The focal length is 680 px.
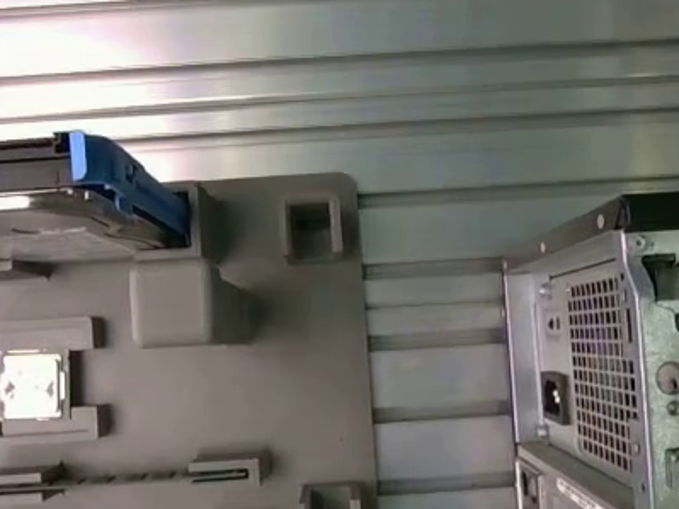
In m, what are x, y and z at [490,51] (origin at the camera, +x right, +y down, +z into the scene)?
(0.086, -0.114, 0.386)

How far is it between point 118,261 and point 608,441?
26.1 centimetres

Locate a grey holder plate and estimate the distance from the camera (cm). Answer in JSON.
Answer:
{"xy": [261, 380], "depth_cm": 36.2}

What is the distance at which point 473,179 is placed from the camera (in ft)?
1.241

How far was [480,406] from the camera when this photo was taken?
0.364 m

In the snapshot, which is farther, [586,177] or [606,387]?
[586,177]

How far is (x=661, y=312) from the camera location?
0.650 ft

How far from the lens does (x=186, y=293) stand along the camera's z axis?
0.749ft

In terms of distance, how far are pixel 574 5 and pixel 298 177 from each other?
0.609 feet

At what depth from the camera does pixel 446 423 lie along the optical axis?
0.363 meters

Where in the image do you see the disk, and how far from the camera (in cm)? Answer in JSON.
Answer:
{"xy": [4, 194], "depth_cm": 22.7}

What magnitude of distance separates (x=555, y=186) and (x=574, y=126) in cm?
3.6

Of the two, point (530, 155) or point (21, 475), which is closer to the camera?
point (21, 475)

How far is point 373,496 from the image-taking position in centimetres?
35.6

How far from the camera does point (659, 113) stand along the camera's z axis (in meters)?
0.380

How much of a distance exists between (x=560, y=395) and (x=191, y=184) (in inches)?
8.14

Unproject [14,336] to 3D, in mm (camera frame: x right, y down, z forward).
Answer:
(-172, 43, 357)

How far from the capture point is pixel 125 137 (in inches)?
15.16

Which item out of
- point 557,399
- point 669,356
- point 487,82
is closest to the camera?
point 669,356
